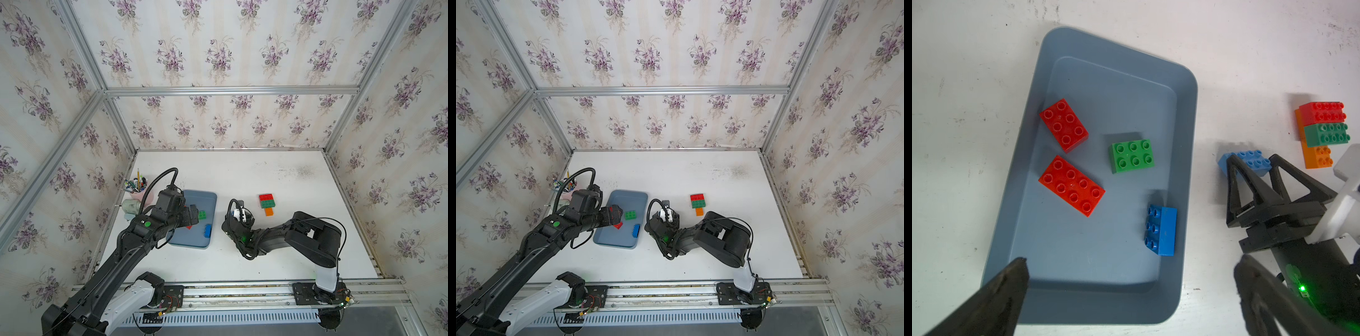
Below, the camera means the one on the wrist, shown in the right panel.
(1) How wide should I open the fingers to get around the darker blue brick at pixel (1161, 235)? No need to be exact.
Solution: about 33 millimeters
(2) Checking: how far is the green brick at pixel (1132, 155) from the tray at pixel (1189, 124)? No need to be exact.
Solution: about 86 millimeters
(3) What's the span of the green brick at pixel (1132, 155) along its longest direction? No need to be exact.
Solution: about 50 millimeters
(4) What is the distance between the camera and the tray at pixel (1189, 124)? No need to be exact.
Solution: about 271 millimeters
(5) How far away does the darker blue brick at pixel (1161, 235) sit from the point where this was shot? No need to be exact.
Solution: about 230 millimeters
